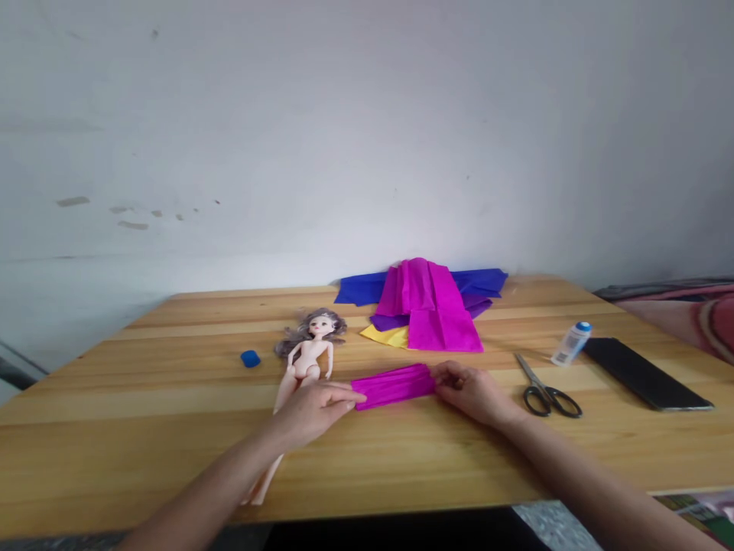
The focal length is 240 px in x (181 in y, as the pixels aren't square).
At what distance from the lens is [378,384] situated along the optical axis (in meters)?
0.362

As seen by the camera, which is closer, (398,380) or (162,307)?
(398,380)

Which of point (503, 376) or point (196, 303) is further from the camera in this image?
point (196, 303)

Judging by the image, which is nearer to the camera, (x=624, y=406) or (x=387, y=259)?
(x=624, y=406)

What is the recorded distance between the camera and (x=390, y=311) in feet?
1.908

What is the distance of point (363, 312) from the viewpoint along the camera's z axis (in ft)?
1.991

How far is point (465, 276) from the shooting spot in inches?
26.48

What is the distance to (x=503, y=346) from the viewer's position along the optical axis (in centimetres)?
46.0

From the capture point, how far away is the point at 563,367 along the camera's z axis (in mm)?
402

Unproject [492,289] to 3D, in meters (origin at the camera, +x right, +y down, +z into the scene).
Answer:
(0.344, 0.053, 0.639)

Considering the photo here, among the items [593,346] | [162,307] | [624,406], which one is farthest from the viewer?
[162,307]

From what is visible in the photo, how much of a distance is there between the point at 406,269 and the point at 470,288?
0.185 metres

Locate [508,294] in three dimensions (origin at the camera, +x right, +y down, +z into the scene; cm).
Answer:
(38.6, 6.7, 63.4)

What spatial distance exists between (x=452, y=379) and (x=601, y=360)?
0.933 ft

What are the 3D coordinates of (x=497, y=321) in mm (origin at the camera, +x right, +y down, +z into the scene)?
(299, 139, 535)

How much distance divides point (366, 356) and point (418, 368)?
11.0 cm

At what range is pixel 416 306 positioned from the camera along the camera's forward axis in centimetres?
56.0

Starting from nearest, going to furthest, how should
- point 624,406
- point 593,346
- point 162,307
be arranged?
point 624,406, point 593,346, point 162,307

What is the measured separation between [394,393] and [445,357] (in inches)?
5.24

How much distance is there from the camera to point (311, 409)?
0.945 ft

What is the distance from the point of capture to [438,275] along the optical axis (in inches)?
26.00

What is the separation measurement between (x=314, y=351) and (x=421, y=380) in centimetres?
20.0

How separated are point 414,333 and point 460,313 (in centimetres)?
12.6
